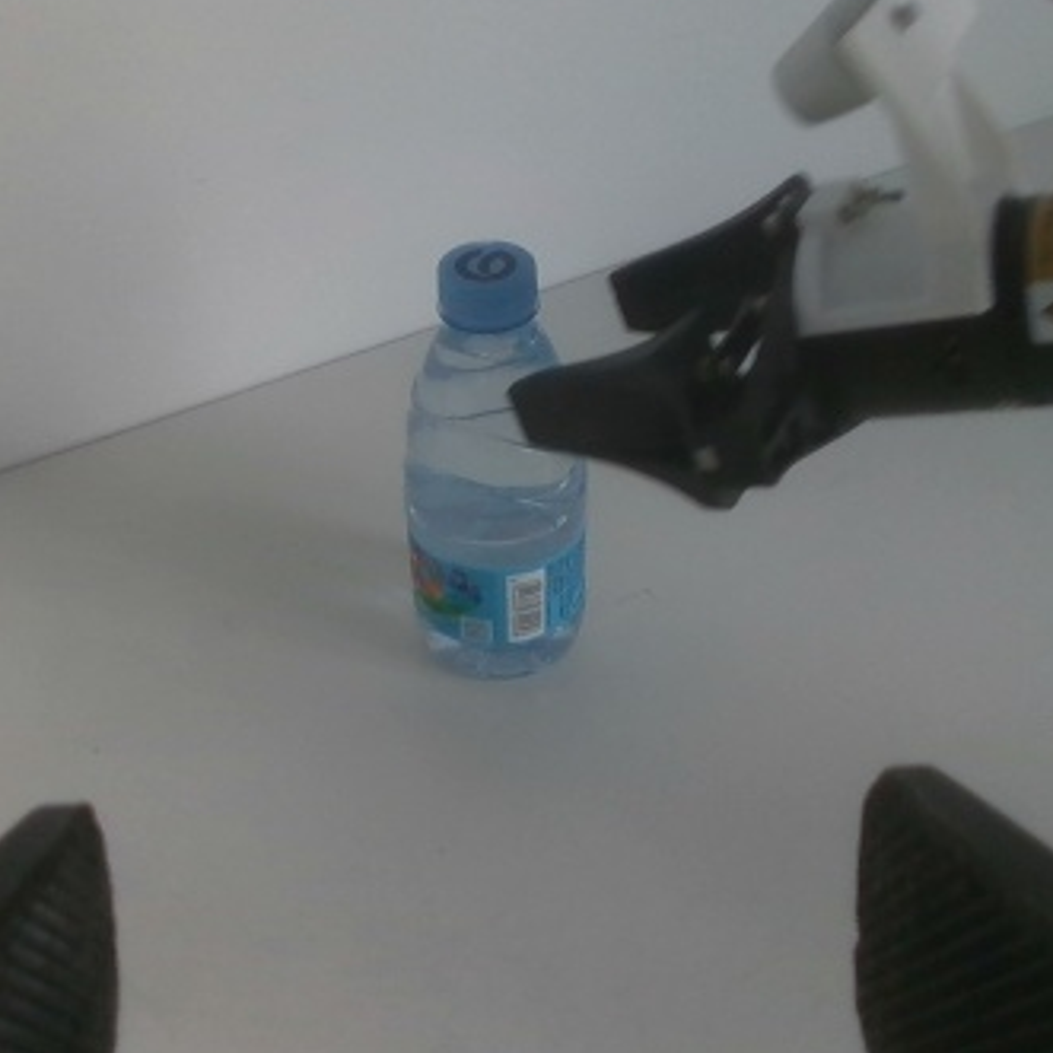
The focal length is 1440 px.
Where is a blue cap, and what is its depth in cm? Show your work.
Position in the image: (485, 268)
Opposite edges: (440, 286), (536, 286)
Size in pixels = 536 − 440 = 96 px
Actual size ≈ 3.0 cm
Depth = focal length × actual size ÷ size in pixels = 1440 × 3.0 ÷ 96 = 45.0 cm
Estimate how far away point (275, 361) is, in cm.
69.2
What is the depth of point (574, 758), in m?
0.513
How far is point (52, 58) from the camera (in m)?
0.558
